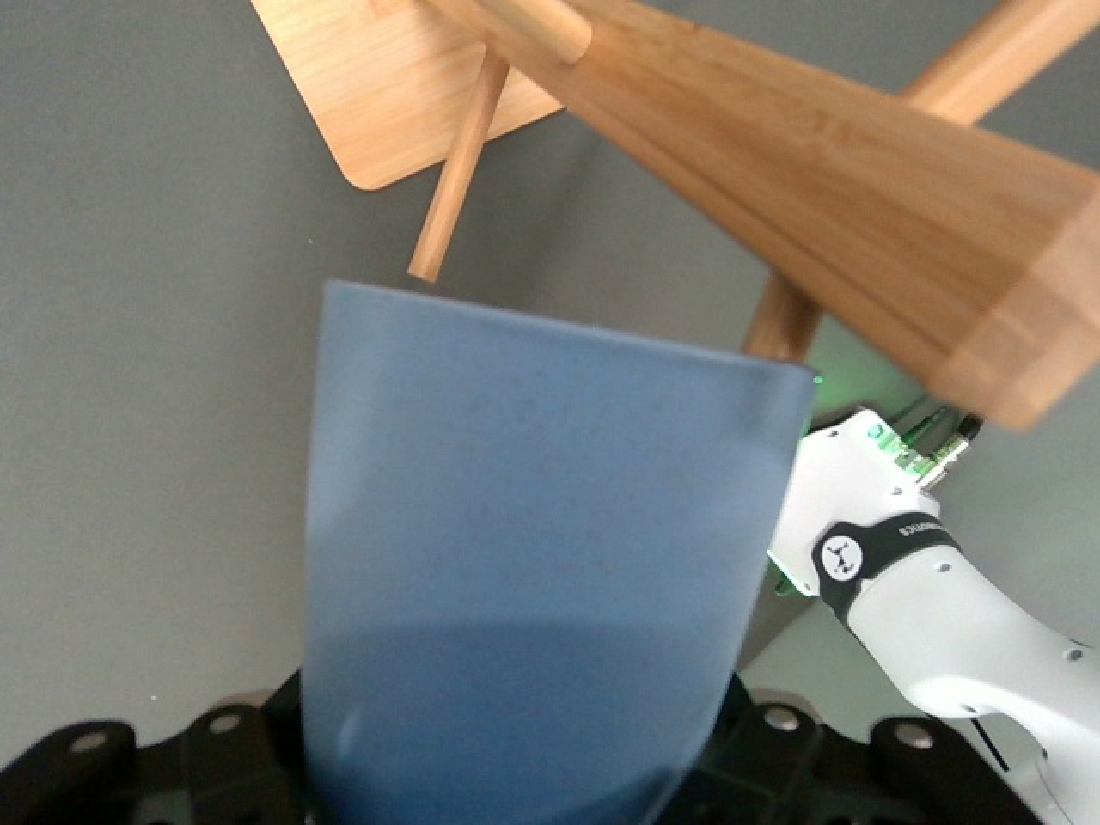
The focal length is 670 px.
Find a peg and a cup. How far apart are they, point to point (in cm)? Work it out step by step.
Peg: at (456, 188), depth ≈ 22.4 cm
Cup: at (531, 566), depth ≈ 8.4 cm
Gap in the image plane ≈ 10.0 cm
Depth gap = 22.4 - 8.4 = 14.0 cm
Distance = sqrt(gap in the image plane^2 + depth gap^2) = sqrt(10.0^2 + 14.0^2) = 17.2 cm
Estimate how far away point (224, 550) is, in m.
0.48
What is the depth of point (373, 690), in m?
0.09
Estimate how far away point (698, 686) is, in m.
0.10
